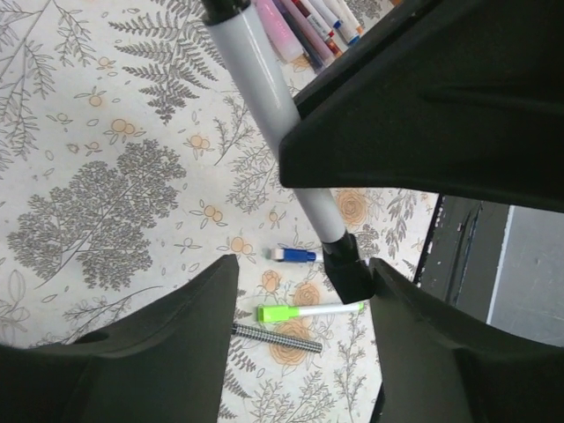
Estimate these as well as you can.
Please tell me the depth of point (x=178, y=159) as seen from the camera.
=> It's roughly 32.0 centimeters from the lens.
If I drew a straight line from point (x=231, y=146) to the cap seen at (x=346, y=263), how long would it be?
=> Estimated: 23.8 centimeters.
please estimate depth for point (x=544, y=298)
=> Looks like 50.8 centimeters.
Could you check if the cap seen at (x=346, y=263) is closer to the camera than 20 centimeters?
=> yep
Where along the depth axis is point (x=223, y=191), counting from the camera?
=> Point (x=223, y=191) sits about 33.2 centimeters away.
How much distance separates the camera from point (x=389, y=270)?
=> I'd say 12.2 centimeters.
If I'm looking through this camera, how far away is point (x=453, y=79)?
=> 7.5 centimeters.
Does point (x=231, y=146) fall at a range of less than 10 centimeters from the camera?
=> nope
